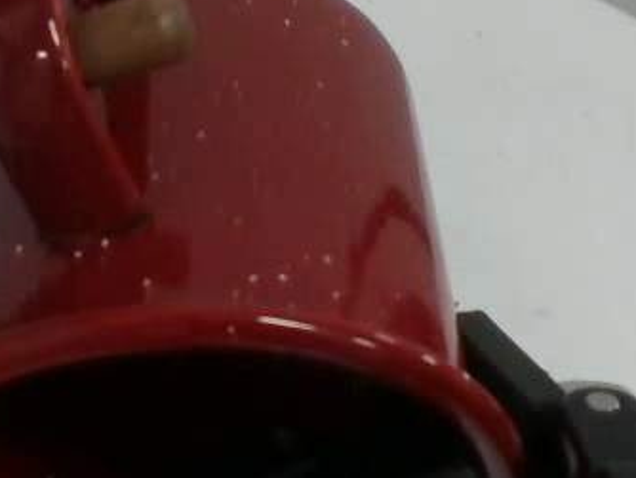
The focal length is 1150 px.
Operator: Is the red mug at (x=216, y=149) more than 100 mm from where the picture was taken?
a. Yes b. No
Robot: a
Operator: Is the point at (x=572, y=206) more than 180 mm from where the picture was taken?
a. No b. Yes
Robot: b
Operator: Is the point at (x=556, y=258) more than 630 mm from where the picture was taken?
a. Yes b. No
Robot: b
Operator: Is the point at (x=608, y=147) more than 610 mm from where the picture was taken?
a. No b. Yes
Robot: a
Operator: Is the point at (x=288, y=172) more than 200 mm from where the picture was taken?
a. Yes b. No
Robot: b
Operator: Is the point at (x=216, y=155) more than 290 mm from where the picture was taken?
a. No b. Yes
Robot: a
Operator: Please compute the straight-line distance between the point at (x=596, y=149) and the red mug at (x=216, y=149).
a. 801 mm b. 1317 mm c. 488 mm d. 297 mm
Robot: d
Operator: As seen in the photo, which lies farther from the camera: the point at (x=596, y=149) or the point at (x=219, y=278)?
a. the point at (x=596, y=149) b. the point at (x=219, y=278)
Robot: a
